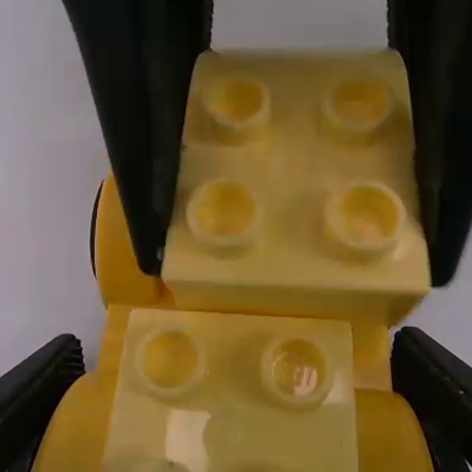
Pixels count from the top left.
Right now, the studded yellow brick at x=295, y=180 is 5cm from the gripper tips.
